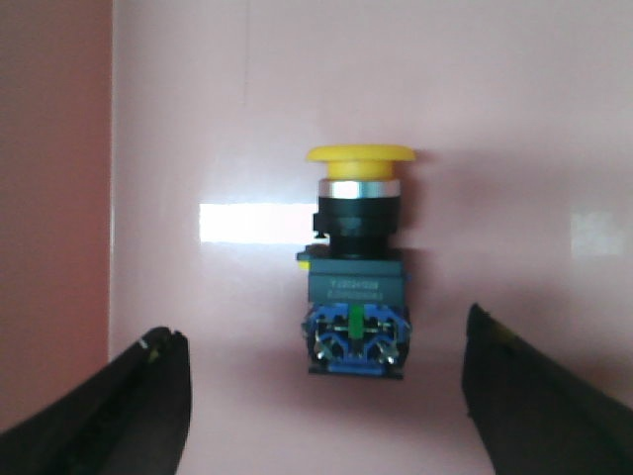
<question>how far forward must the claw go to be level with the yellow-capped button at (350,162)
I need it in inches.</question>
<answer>About 2.3 inches.</answer>
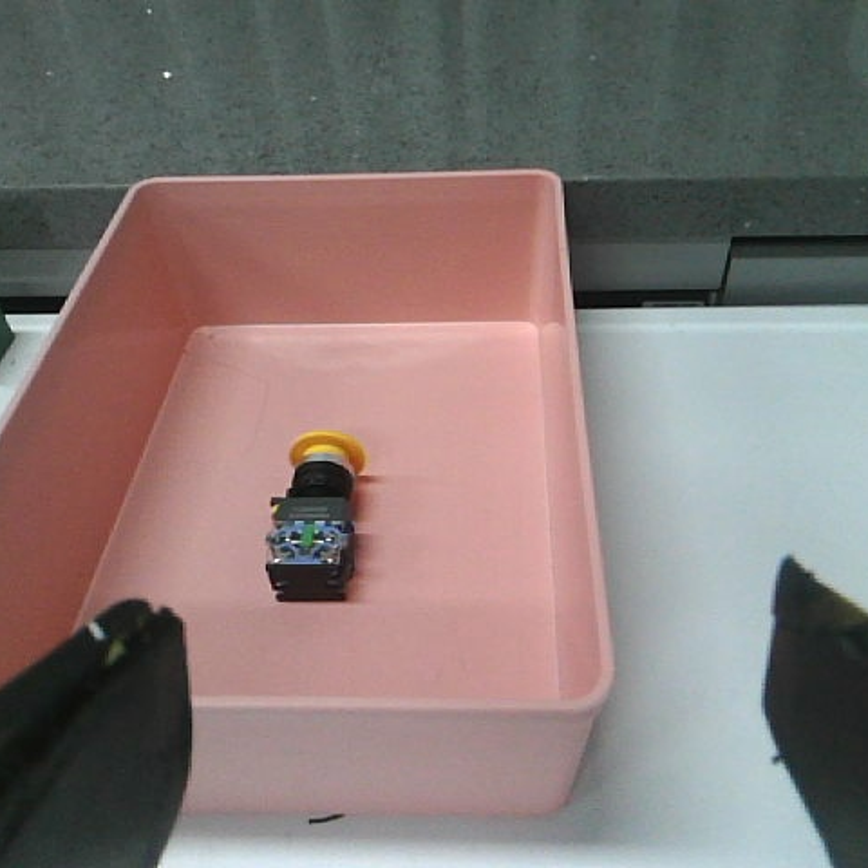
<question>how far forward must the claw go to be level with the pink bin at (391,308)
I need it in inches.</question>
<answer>About 17.2 inches.</answer>
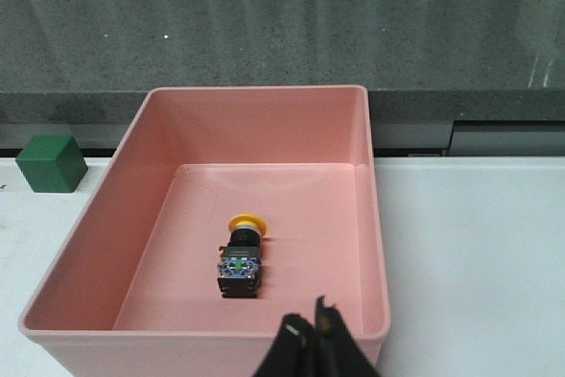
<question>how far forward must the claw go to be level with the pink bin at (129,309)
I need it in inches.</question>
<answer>About 10.9 inches.</answer>
